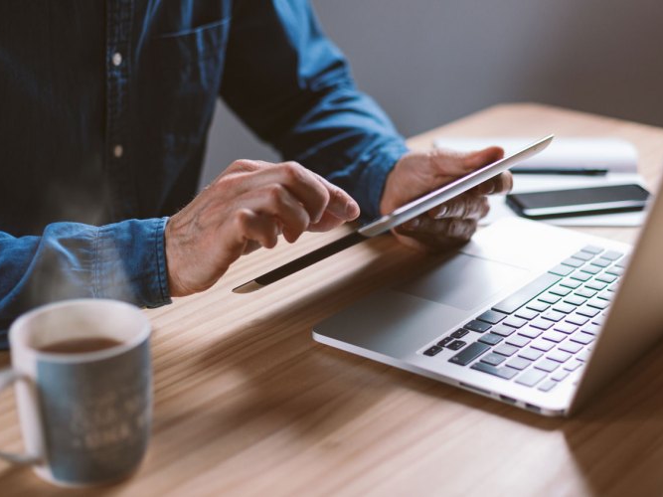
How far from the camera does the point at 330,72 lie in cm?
140

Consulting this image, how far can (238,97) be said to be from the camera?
1426 millimetres

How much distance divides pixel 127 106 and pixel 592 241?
2.05 ft

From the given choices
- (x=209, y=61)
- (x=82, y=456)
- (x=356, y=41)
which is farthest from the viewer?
(x=356, y=41)

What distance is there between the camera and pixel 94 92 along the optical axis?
113 centimetres

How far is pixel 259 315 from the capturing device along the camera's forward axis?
860 mm

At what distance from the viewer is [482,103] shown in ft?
8.24

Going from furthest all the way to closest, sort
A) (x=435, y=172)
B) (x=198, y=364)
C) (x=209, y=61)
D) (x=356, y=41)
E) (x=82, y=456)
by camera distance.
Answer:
(x=356, y=41) > (x=209, y=61) > (x=435, y=172) > (x=198, y=364) > (x=82, y=456)

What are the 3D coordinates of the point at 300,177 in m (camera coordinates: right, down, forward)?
(-0.03, -0.06, 0.78)

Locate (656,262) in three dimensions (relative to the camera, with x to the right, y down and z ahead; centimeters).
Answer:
(25, 1, 66)

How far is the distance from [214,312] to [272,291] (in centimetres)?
8

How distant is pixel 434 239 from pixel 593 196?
0.95 feet

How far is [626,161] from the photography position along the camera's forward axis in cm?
130

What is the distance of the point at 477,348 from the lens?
0.76 m

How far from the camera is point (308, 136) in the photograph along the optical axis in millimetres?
1320

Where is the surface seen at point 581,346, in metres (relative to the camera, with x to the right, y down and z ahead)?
(0.22, 0.09, 0.77)

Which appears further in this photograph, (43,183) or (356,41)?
(356,41)

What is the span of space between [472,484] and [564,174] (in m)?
0.78

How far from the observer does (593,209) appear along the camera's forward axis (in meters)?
1.13

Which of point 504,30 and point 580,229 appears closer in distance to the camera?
point 580,229

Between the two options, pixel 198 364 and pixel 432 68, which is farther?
pixel 432 68

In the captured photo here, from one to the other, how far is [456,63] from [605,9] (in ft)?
1.47

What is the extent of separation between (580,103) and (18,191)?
1.60 metres
